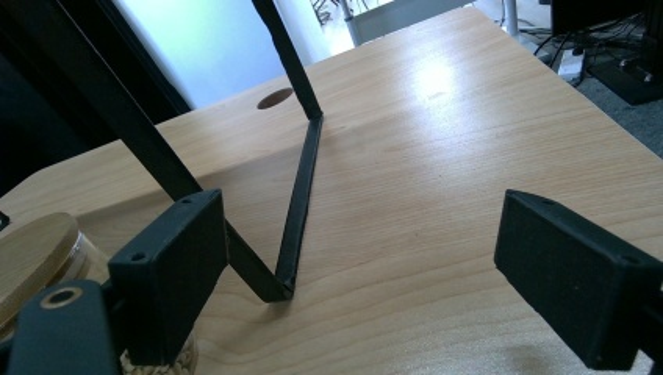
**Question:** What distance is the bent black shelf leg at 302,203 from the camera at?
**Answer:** 218 mm

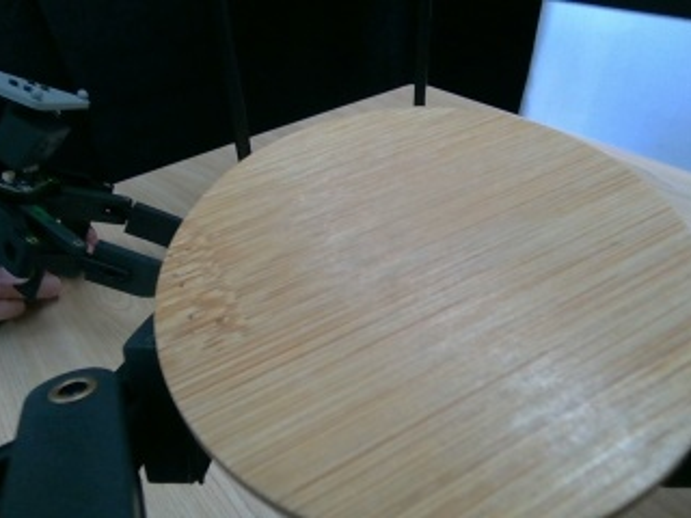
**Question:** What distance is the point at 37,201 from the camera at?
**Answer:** 282 mm

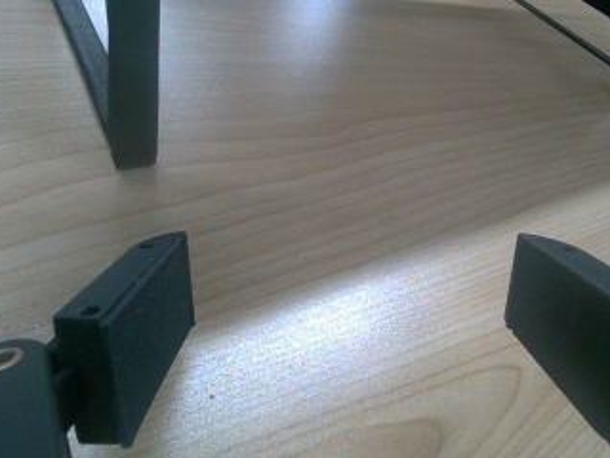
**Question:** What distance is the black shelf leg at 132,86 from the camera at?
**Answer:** 119 mm

